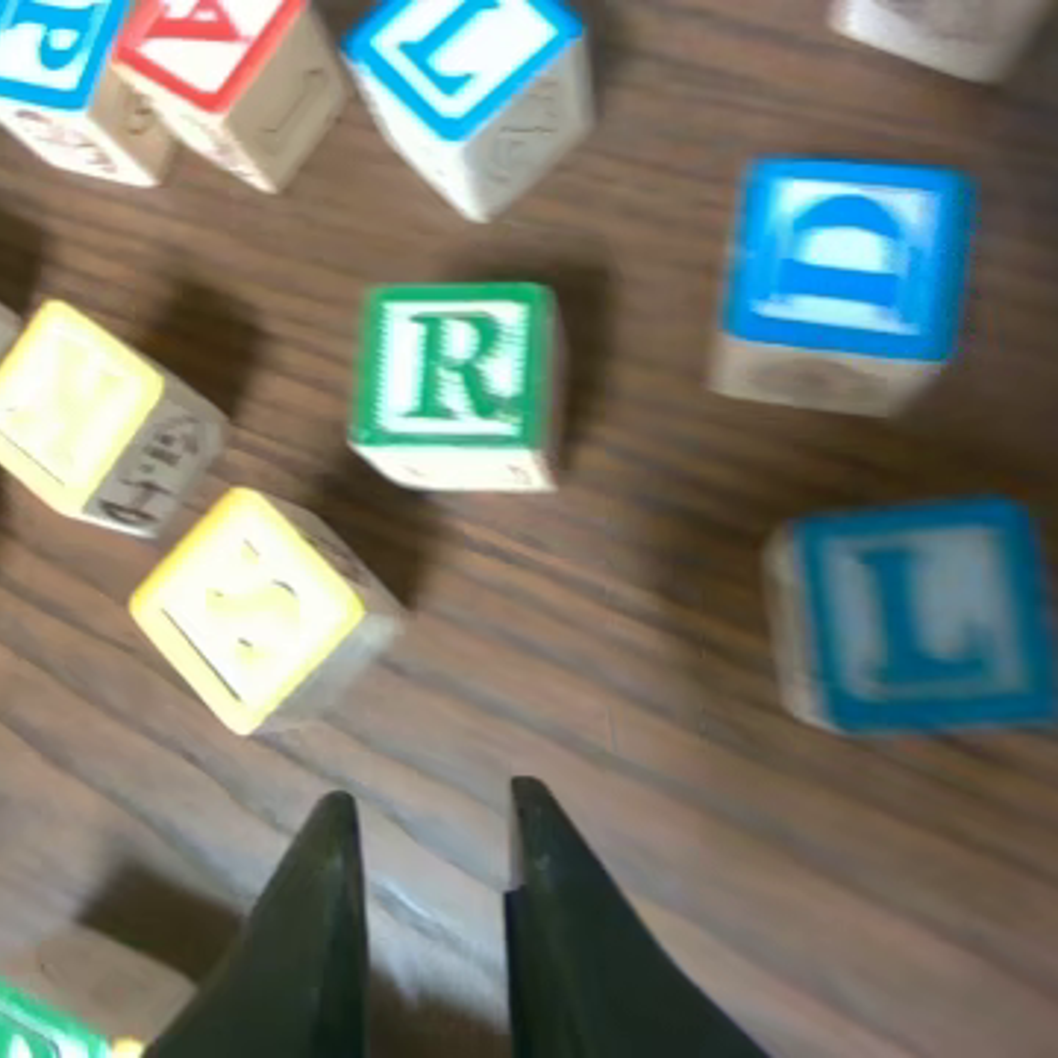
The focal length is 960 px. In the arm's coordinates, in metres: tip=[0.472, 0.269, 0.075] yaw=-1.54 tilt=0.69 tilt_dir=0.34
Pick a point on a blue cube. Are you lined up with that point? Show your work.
Blue cube: at (844, 292)
Where the gripper would land, going straight down: (515, 815)
Error right in the image ≈ 0.054 m
Error up in the image ≈ 0.077 m
Image right, in the arm's axes = (cos(yaw), sin(yaw)) = (cos(-1.54), sin(-1.54)) = (0.031, -1.000)
Image up, in the arm's axes = (-sin(yaw), cos(yaw)) = (1.000, 0.031)
Move = error right × image right + error up × image up = 0.054 × (0.031, -1.000) + 0.077 × (1.000, 0.031) = (0.079, -0.052) m
Goal = tip + move = (0.472, 0.269) + (0.079, -0.052) = (0.551, 0.217) m
Length of the move = √(0.079² + (-0.052)²) = 0.095 m
Lined up (within 0.02 m)? 0.095 ≥ 0.02, so no
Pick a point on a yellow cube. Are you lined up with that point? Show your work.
Yellow cube: at (86, 421)
Where the gripper would land, going straight down: (515, 815)
Error right in the image ≈ -0.070 m
Error up in the image ≈ 0.067 m
Image right, in the arm's axes = (cos(yaw), sin(yaw)) = (cos(-1.54), sin(-1.54)) = (0.031, -1.000)
Image up, in the arm's axes = (-sin(yaw), cos(yaw)) = (1.000, 0.031)
Move = error right × image right + error up × image up = -0.070 × (0.031, -1.000) + 0.067 × (1.000, 0.031) = (0.065, 0.072) m
Goal = tip + move = (0.472, 0.269) + (0.065, 0.072) = (0.537, 0.341) m
Length of the move = √(0.065² + 0.072²) = 0.097 m
Lined up (within 0.02 m)? 0.097 ≥ 0.02, so no
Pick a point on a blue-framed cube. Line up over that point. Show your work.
Blue-framed cube: at (909, 612)
Where the gripper would land, going straight down: (515, 815)
Error right in the image ≈ 0.060 m
Error up in the image ≈ 0.030 m
Image right, in the arm's axes = (cos(yaw), sin(yaw)) = (cos(-1.54), sin(-1.54)) = (0.031, -1.000)
Image up, in the arm's axes = (-sin(yaw), cos(yaw)) = (1.000, 0.031)
Move = error right × image right + error up × image up = 0.060 × (0.031, -1.000) + 0.030 × (1.000, 0.031) = (0.032, -0.059) m
Goal = tip + move = (0.472, 0.269) + (0.032, -0.059) = (0.504, 0.210) m
Length of the move = √(0.032² + (-0.059)²) = 0.067 m
Already lined up (within 0.02 m)? 0.067 ≥ 0.02, so no
